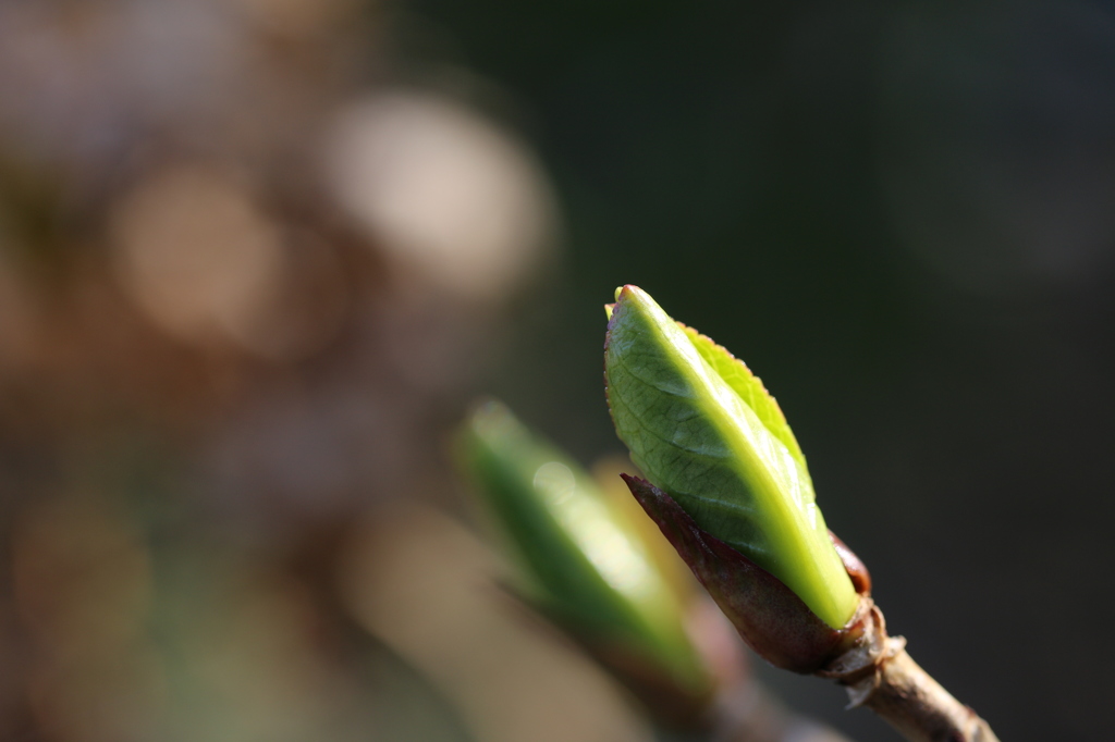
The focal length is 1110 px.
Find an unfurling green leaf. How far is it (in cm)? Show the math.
Position in the image: (722, 450)
Endpoints: (611, 310), (848, 617)
Size in the image = sqrt((848 - 611)^2 + (617 - 310)^2) = 388 px
Actual size: about 2.5 cm
Distance = focal length * actual size / size in the image = 1110 * 2.5 / 388 = 7.2 cm
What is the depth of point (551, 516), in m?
0.10
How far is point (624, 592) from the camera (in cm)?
9.5
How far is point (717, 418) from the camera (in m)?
0.07
